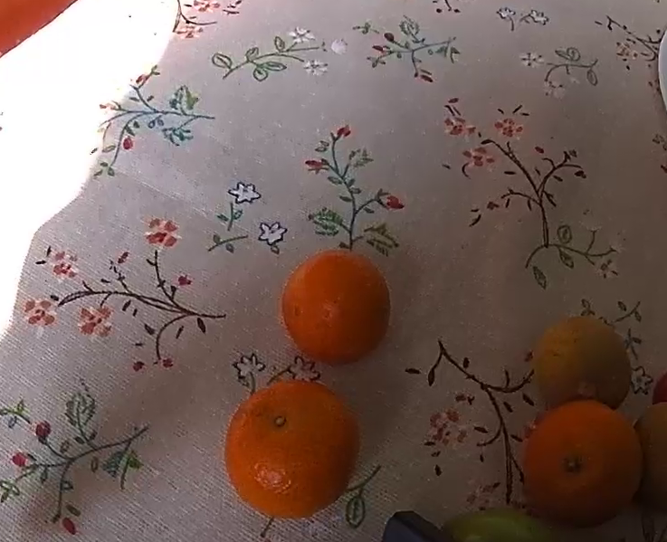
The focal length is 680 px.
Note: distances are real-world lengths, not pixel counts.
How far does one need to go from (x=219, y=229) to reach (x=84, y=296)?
47 millimetres

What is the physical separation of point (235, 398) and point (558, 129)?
0.521 feet

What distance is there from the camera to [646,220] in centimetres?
22.8

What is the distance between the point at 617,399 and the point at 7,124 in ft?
0.754

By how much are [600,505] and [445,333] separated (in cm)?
6.8

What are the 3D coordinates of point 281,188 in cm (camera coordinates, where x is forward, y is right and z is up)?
(22.2, -1.7, 2.7)

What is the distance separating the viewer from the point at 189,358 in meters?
0.186

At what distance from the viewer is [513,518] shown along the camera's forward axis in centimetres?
14.4

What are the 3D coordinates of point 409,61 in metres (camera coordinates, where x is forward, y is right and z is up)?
(0.264, 0.033, 0.085)

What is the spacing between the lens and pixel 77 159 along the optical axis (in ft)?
0.738

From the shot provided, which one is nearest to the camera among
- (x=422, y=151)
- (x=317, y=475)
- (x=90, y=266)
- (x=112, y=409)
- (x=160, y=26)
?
(x=317, y=475)

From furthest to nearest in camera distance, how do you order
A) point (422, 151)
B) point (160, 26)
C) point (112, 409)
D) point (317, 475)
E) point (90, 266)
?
point (160, 26) → point (422, 151) → point (90, 266) → point (112, 409) → point (317, 475)

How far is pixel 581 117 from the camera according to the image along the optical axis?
0.253 metres

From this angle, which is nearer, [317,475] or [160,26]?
[317,475]

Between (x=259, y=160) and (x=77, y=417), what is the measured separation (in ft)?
0.348

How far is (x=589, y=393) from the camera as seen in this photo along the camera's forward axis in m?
0.169

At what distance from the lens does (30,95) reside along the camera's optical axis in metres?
0.244

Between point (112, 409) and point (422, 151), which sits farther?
point (422, 151)

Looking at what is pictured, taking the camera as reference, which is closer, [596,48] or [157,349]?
[157,349]

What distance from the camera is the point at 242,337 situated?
0.191 metres

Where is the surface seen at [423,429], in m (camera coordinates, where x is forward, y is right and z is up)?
(0.180, 0.025, -0.042)

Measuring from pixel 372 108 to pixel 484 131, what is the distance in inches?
1.67

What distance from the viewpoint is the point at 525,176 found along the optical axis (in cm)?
23.1
